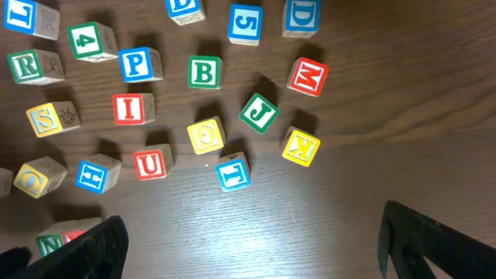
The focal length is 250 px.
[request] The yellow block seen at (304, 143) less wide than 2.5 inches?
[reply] Yes.
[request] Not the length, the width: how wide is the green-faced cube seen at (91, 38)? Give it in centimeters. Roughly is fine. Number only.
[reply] 4
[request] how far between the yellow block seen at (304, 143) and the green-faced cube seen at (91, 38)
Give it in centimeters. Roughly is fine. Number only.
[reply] 23
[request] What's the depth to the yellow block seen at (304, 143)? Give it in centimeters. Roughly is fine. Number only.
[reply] 25
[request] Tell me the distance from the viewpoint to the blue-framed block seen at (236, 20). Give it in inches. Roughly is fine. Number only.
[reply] 9
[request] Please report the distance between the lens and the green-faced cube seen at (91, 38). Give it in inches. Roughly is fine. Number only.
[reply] 9
